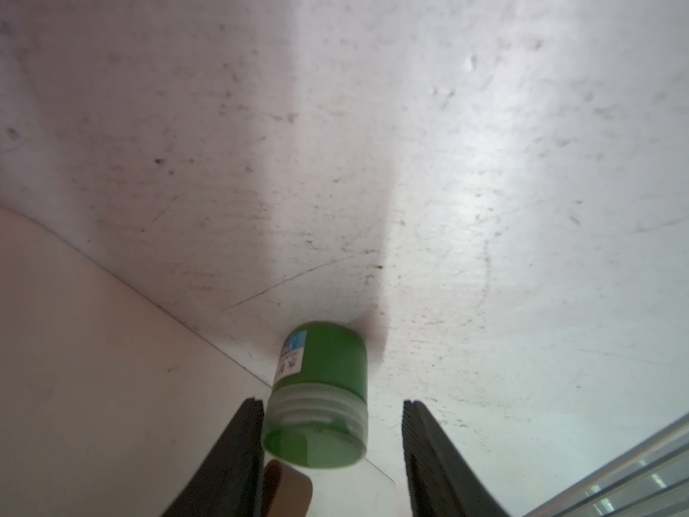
**In this picture, how far from the camera is the spot at x=633, y=191?**
6.9 cm.

**Is the spot at x=401, y=210 less than 3.3 cm from the camera?**
No.

**Please tell me the depth of the spot at x=624, y=416 as seen from the camera.**
13.4 cm.

**Please tell me the depth of the spot at x=603, y=273 as seen from the camera.**
8.4 cm.

**Between the spot at x=142, y=323 and the spot at x=463, y=437, which is further from where the shot was taken?**
The spot at x=463, y=437.

**distance camera the spot at x=603, y=244**
7.8 cm.

